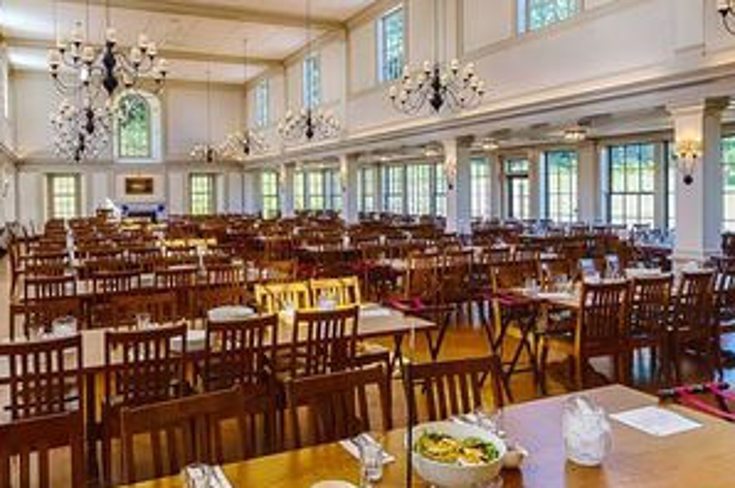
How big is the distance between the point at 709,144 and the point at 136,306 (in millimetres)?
6651

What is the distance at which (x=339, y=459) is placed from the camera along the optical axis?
82.6 inches

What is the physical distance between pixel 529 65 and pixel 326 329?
755cm

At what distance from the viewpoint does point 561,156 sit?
14.4 m

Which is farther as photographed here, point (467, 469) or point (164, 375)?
point (164, 375)

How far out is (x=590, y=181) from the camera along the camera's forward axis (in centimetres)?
1349

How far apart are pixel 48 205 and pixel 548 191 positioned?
15.9m

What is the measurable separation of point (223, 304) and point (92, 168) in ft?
55.0

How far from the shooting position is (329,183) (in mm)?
20711

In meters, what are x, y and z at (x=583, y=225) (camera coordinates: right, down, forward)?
(4.09, -0.45, 12.62)

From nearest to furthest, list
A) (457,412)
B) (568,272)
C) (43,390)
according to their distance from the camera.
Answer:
(457,412) → (43,390) → (568,272)

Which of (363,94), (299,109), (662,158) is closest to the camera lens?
(662,158)

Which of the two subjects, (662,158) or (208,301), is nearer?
(208,301)

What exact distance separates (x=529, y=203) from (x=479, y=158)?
1.91 metres

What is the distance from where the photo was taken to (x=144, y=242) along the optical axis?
8.75m

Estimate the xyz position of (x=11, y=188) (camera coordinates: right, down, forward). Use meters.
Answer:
(-11.23, -1.79, 17.72)

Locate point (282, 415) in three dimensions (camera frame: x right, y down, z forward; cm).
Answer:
(-50, 91, 334)

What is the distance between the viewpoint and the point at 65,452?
379cm

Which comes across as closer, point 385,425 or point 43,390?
point 385,425

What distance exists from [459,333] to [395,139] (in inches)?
257

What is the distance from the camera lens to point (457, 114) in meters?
11.1

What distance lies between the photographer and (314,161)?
700 inches

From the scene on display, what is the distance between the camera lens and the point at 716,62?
7.14 metres
